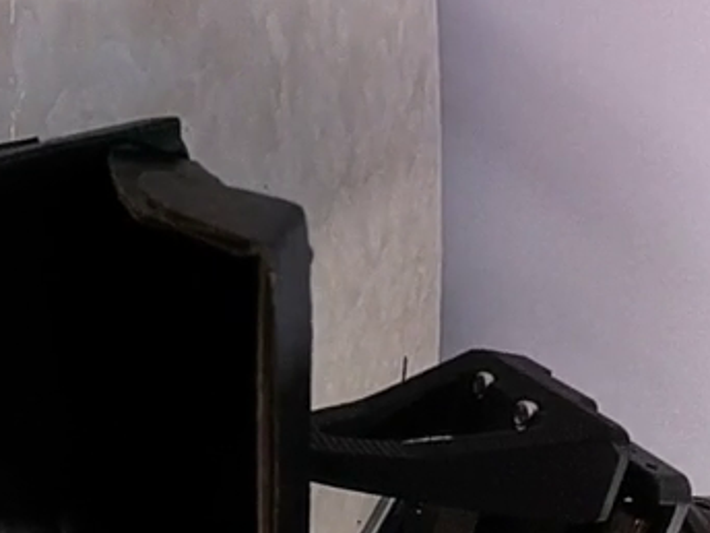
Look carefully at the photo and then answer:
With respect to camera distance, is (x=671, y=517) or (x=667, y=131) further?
(x=667, y=131)

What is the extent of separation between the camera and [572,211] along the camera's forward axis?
663mm

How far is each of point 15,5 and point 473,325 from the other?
618mm

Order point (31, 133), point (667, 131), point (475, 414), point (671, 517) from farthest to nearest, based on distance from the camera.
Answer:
point (667, 131) → point (475, 414) → point (31, 133) → point (671, 517)

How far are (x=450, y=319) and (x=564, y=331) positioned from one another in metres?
0.116

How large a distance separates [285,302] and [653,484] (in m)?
0.115

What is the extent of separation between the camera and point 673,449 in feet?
2.281

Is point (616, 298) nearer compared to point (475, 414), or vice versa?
point (475, 414)

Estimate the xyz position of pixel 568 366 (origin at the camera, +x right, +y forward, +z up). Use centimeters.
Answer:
(21.6, 71.0, -10.0)

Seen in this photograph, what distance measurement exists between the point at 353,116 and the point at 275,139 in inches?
4.05

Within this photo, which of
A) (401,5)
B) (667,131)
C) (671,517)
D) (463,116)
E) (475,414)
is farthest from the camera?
(463,116)

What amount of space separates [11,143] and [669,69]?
1.911 ft

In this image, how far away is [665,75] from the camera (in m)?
0.597

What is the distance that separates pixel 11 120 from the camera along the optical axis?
167 millimetres

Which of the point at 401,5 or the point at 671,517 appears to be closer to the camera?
the point at 671,517

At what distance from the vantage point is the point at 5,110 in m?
0.164

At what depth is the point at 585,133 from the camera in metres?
0.636

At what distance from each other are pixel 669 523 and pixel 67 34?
19.8 centimetres

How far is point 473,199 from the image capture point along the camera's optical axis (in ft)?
2.266

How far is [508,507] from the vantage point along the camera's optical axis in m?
0.164

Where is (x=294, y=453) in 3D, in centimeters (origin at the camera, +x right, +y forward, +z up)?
(-0.7, 9.1, -2.4)

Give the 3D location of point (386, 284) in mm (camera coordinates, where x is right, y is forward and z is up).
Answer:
(22, 494, -12)

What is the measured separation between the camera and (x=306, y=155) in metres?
0.344
